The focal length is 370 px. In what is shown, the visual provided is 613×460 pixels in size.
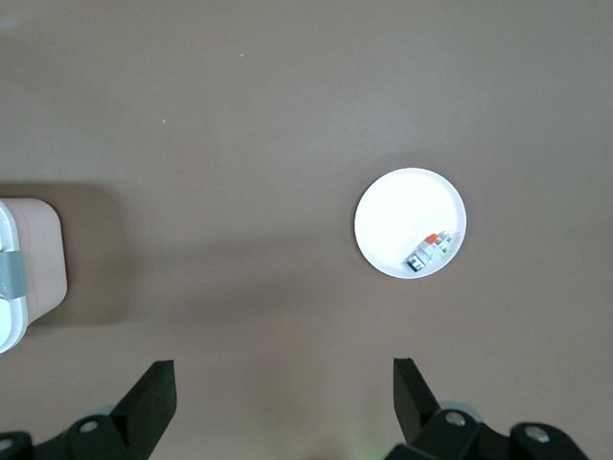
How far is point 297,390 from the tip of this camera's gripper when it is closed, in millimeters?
568

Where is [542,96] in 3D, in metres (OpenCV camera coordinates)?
(0.380, -0.220, 0.596)

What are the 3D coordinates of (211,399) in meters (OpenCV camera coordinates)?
(-0.182, 0.313, 0.688)

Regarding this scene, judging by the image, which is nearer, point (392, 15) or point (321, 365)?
point (392, 15)

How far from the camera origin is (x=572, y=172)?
0.612 m

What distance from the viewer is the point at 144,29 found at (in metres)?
0.596

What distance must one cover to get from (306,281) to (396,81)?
364 millimetres

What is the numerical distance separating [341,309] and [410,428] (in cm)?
53.7

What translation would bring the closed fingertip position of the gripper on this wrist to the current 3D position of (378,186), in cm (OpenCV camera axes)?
(12.7, -13.4, 45.0)

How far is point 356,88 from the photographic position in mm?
602

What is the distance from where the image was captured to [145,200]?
63.6cm

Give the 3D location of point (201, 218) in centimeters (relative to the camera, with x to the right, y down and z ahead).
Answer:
(-18.5, -2.3, 63.8)

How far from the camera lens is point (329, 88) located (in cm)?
60.3

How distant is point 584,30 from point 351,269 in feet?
1.743

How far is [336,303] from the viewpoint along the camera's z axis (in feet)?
2.148

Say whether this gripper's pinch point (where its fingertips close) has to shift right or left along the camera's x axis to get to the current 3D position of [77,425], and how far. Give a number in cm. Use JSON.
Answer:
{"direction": "left", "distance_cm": 5.5}

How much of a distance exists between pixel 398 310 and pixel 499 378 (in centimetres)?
22.8

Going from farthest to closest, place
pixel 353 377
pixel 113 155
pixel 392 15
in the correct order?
pixel 353 377 → pixel 113 155 → pixel 392 15

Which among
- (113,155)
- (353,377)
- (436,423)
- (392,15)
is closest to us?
(436,423)

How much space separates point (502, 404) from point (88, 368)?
0.770 metres

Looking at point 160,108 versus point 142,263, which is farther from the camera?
point 142,263

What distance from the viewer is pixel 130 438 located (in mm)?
114

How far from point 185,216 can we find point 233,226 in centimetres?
8.5

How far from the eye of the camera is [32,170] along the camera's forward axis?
0.633m

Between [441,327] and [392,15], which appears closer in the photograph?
[392,15]

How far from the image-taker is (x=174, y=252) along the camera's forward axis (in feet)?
2.128

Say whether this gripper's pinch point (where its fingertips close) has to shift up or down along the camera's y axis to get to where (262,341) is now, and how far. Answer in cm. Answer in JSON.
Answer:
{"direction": "down", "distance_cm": 13.9}
